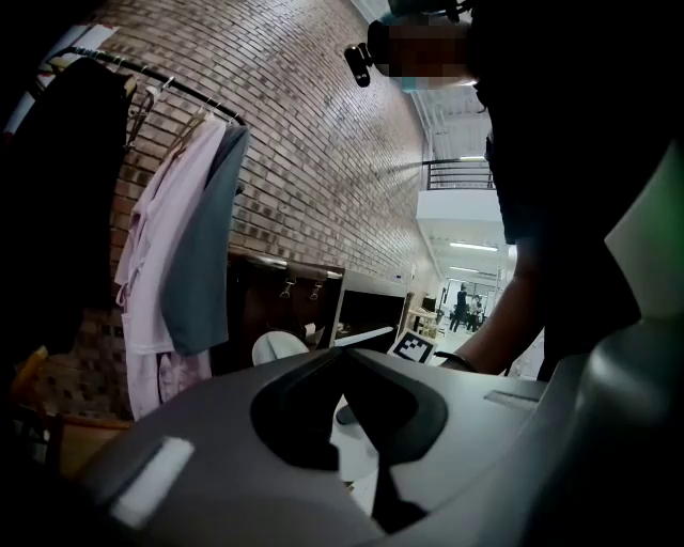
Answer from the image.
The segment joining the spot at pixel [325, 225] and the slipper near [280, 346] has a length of 952 mm.
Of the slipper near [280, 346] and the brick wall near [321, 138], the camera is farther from the brick wall.
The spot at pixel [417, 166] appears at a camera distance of 2833 mm.
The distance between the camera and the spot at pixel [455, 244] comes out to 3721 mm.
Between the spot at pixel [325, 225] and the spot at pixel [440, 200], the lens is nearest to the spot at pixel [325, 225].
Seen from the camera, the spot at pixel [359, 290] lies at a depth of 667 mm.
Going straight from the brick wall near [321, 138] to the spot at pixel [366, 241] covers 1008 mm.
